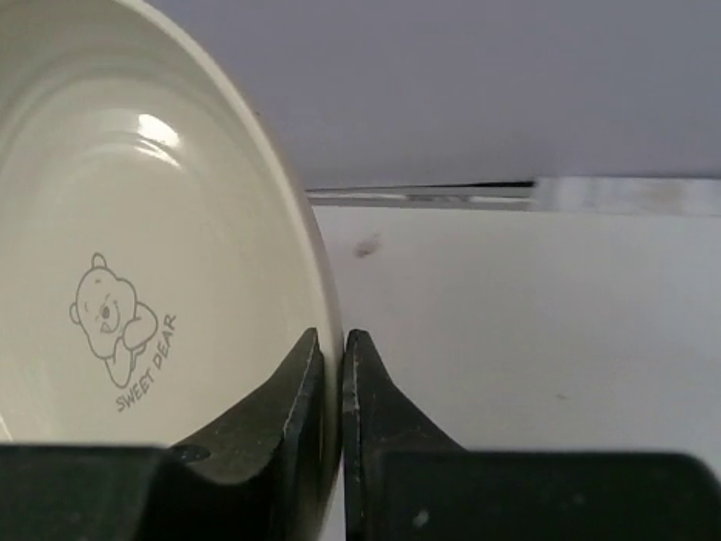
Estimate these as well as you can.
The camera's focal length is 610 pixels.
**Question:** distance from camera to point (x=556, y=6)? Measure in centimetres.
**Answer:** 40.8 centimetres.

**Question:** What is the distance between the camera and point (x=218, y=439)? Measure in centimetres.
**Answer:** I'd estimate 8.0 centimetres.

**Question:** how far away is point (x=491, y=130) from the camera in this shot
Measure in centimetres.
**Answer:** I'd say 54.9 centimetres.

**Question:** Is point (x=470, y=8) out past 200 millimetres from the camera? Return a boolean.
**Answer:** True

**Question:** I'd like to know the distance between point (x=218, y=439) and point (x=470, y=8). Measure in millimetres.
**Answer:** 427 millimetres or so.

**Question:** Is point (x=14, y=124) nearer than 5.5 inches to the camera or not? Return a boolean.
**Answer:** False

